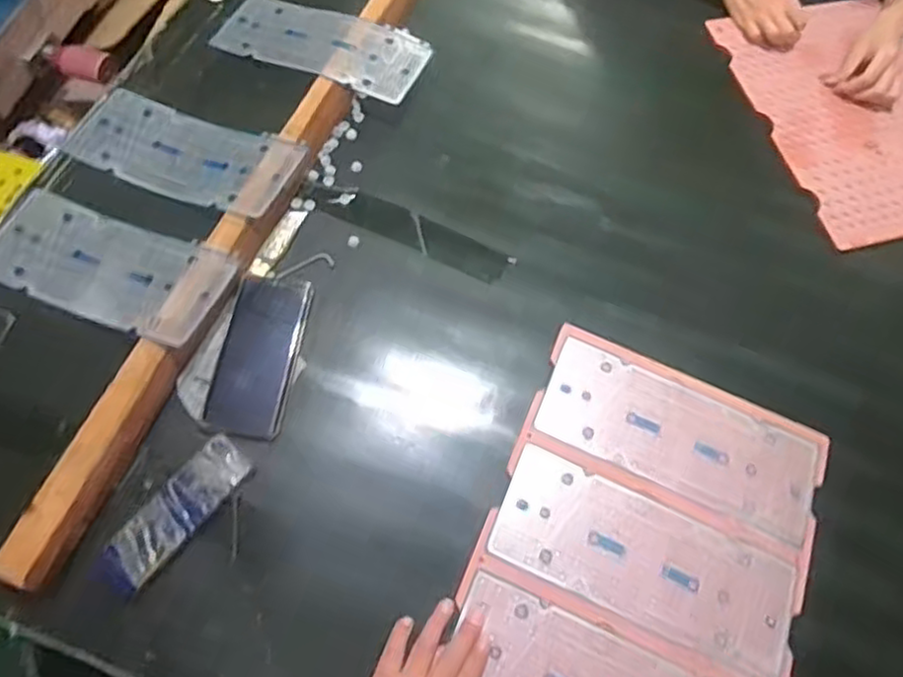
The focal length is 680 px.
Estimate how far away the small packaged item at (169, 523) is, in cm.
61.8
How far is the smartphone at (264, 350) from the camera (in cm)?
70.1
